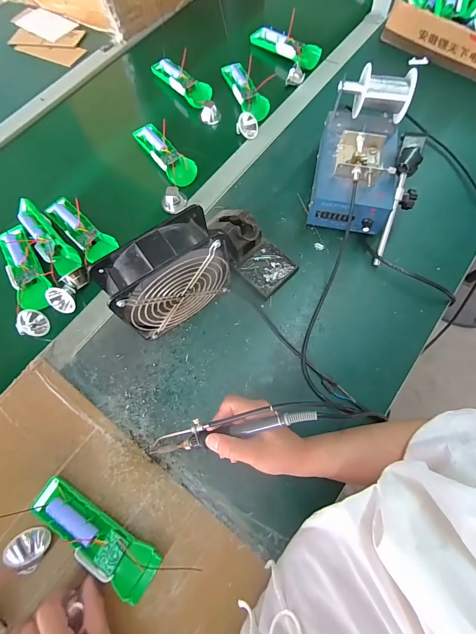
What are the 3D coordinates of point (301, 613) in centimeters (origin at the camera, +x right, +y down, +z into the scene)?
(4.7, 22.1, 22.7)

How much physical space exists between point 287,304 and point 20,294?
396 mm

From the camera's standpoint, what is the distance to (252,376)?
417 millimetres

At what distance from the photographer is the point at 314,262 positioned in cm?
48.2

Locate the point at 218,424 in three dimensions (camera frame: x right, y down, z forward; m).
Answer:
(-0.022, 0.118, 0.335)

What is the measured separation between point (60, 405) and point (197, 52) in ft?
2.916

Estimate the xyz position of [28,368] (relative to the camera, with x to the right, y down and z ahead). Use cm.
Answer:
(-28.6, 7.0, 41.7)

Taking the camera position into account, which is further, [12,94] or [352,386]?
[12,94]

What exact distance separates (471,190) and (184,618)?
27.95 inches

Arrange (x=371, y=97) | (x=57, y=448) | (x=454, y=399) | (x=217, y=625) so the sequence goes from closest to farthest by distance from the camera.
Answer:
1. (x=217, y=625)
2. (x=57, y=448)
3. (x=371, y=97)
4. (x=454, y=399)

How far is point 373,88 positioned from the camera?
1.376 feet

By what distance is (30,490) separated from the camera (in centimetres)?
35.8

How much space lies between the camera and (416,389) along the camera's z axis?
105.5 centimetres

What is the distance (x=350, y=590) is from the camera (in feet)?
0.703

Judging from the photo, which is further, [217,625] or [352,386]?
[352,386]

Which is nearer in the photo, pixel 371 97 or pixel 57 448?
pixel 57 448

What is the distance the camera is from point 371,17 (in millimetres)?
653

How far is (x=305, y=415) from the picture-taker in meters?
0.306

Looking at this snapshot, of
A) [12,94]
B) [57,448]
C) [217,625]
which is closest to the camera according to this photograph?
[217,625]

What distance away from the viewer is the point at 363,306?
0.454 meters

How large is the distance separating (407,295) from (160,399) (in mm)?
388

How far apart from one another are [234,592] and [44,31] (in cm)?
106.0

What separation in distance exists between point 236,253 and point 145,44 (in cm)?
62.5
